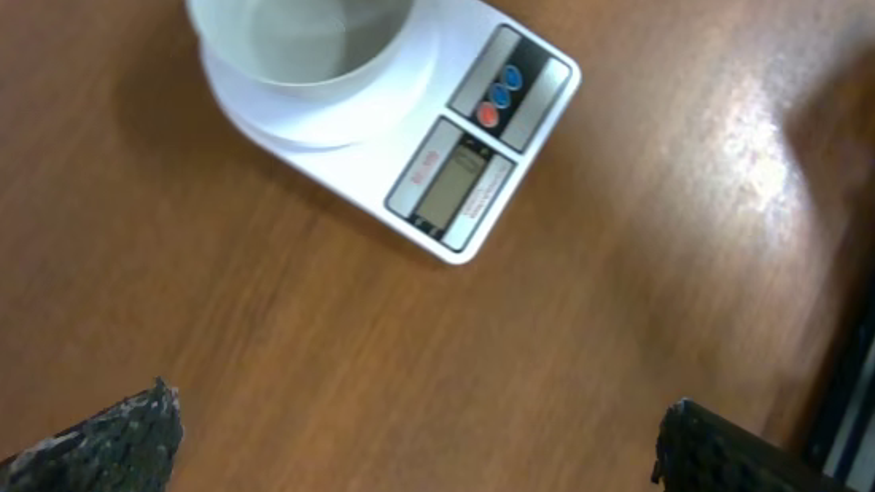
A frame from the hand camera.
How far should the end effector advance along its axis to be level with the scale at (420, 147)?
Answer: 9.4 in
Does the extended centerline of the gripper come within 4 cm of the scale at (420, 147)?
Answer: Yes
